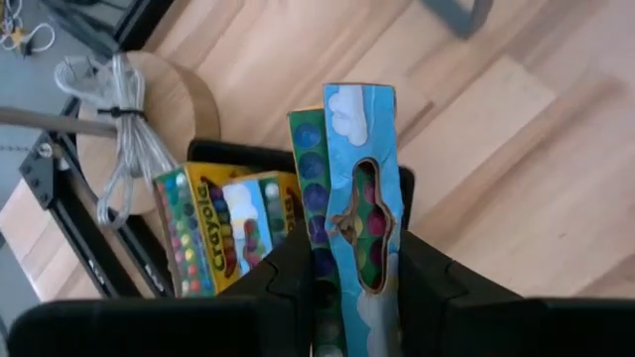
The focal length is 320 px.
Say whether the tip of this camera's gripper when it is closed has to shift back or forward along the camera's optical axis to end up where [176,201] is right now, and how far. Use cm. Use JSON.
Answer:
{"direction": "forward", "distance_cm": 6.7}

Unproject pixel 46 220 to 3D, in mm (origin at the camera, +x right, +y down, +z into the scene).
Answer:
(-316, 45, 366)

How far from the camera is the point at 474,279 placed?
0.215 feet

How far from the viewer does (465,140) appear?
21.4 cm

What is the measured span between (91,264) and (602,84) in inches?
17.31

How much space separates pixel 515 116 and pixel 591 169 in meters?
0.053

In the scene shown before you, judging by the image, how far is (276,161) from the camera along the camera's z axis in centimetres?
21.9

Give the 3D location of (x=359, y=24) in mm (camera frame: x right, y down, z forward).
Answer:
(30, -117, 239)

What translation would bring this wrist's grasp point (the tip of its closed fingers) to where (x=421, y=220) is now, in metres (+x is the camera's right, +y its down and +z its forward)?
(0.060, 0.008, 0.114)

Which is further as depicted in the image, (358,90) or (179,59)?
(179,59)

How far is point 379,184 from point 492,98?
0.168 m

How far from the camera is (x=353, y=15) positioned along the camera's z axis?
240 millimetres

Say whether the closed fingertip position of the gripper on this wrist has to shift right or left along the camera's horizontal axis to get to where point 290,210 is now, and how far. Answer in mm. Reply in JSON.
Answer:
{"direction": "left", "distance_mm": 25}

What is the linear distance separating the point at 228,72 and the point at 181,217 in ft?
0.509

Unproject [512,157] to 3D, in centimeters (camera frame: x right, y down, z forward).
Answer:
(12.3, -1.5, 20.5)

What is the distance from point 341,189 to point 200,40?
27.0cm

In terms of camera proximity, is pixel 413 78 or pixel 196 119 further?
pixel 196 119

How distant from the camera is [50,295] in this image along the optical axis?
36.5 centimetres

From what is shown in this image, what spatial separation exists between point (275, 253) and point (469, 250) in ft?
0.576

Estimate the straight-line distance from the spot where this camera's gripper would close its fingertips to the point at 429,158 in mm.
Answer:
135

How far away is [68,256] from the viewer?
0.353 metres

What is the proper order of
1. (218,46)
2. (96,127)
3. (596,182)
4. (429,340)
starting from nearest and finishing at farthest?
(429,340)
(596,182)
(96,127)
(218,46)

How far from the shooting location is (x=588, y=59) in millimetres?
190

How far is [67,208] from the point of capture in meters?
0.331

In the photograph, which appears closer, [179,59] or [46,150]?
[179,59]

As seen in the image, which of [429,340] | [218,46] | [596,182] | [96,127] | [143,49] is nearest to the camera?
[429,340]

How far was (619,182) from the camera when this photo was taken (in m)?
0.185
